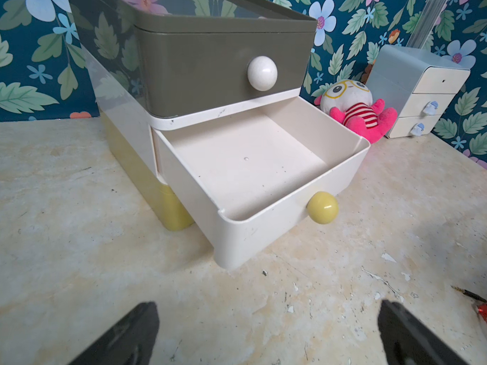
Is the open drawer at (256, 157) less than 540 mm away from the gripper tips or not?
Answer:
yes
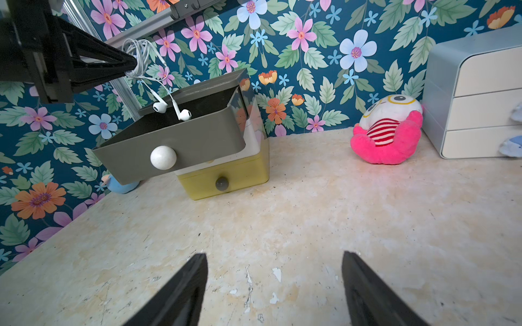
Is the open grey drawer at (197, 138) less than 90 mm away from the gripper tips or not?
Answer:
no
